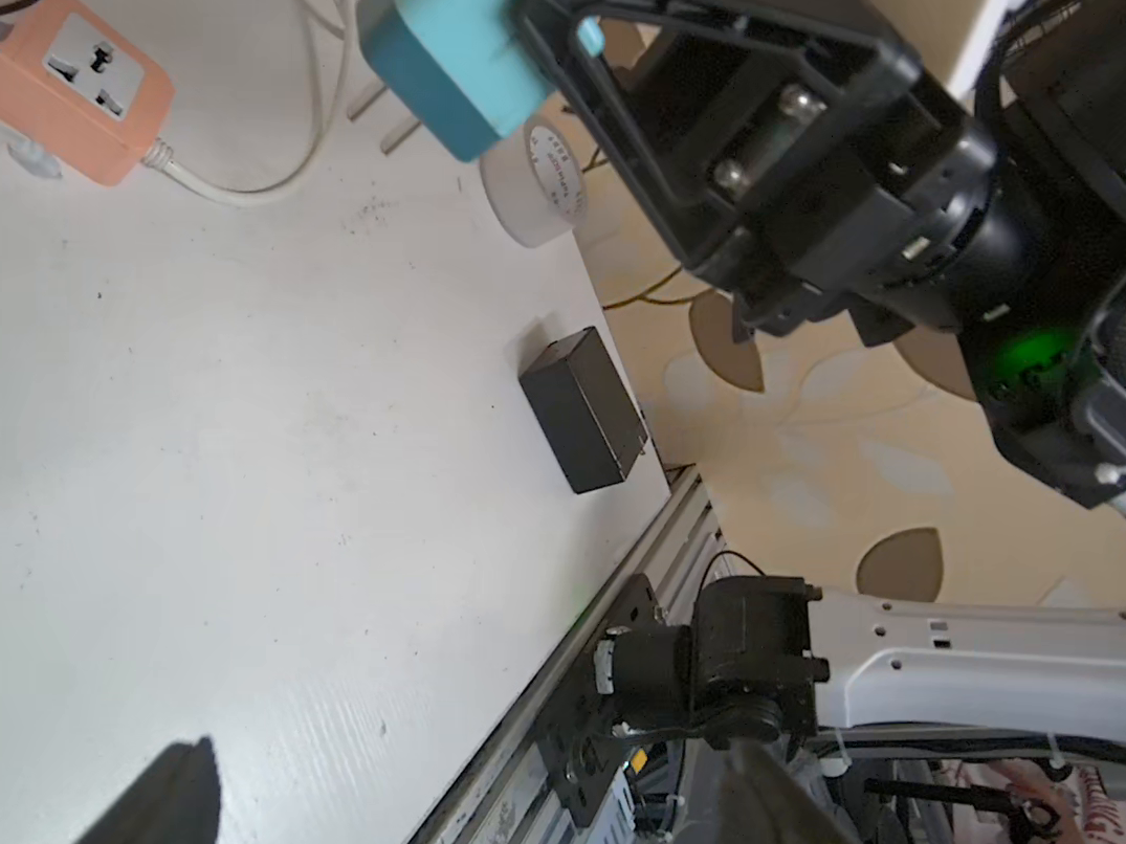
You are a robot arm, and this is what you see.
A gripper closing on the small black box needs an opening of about 0.07 metres.
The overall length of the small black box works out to 0.11 metres.
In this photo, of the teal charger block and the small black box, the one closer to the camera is the teal charger block.
